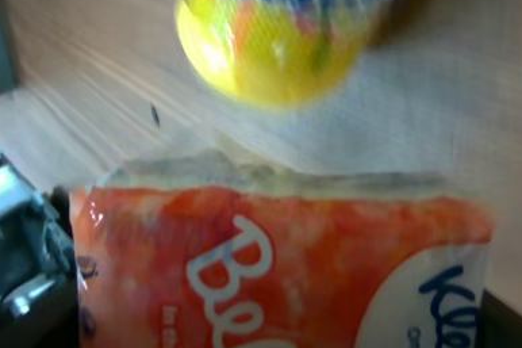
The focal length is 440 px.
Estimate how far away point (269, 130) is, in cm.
20.2
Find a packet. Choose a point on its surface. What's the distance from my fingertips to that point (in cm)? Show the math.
Where the fingertips would meet: pixel (274, 274), depth: about 9.5 cm
Packet: pixel (250, 259), depth: about 6.4 cm
Forward = object depth - fingertip depth = 6.4 - 9.5 = -3.1 cm
Right of the fingertips: about -0.3 cm
Down from the fingertips: about -1.4 cm
Distance = sqrt(forward^2 + right^2 + down^2) = sqrt((-3.1)^2 + (-0.3)^2 + (-1.4)^2) = 3.4 cm
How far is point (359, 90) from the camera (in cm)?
15.9
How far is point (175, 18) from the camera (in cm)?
22.1
